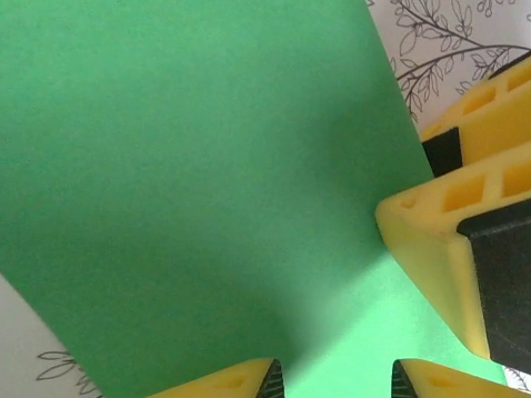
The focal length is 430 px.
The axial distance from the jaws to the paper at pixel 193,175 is 0.020 m.
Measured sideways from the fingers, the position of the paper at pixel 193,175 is 0.032 m to the left.
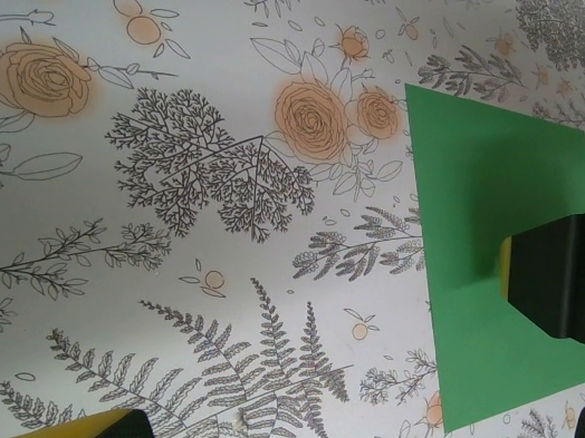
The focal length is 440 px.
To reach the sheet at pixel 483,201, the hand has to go right.
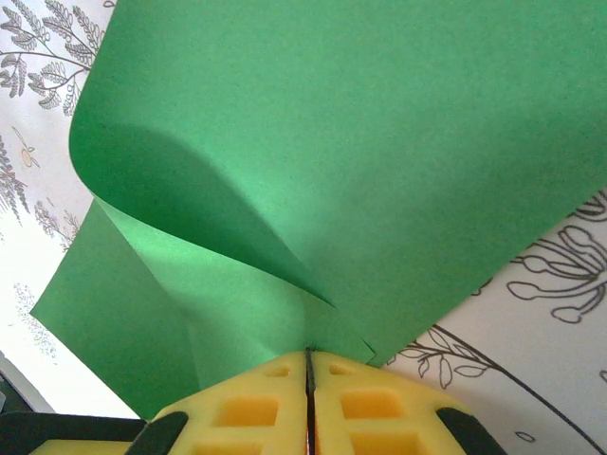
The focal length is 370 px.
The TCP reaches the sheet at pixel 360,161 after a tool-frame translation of 0.009 m to the right, 0.054 m up and 0.003 m back.
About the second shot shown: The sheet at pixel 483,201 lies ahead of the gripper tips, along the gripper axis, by 0.196 m.
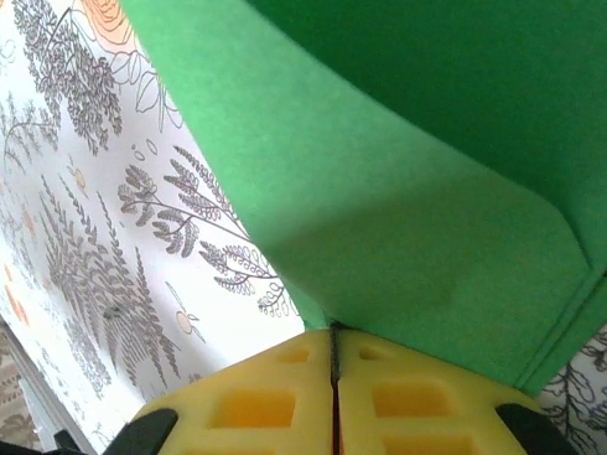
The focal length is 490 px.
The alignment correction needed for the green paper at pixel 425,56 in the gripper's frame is 0.011 m to the right and 0.059 m up.
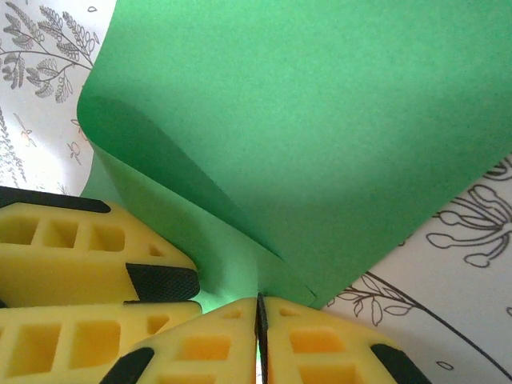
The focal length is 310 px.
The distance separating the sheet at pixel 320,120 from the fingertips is 0.059 m.
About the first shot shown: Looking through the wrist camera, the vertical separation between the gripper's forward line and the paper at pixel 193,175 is 0.039 m up.
